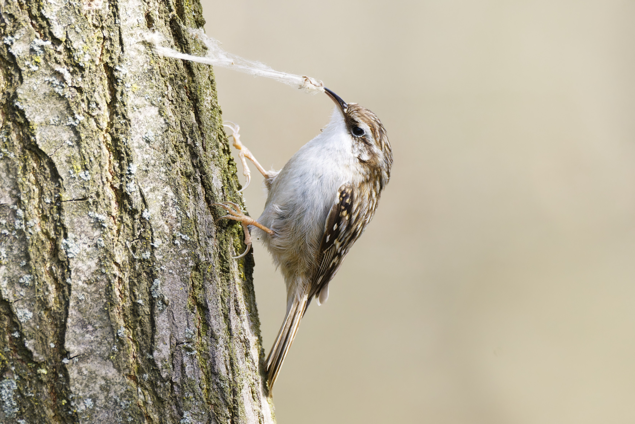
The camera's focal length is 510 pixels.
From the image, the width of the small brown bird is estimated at 0.049 m.
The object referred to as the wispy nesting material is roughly 0.062 m long.
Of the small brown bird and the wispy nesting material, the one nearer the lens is the wispy nesting material.
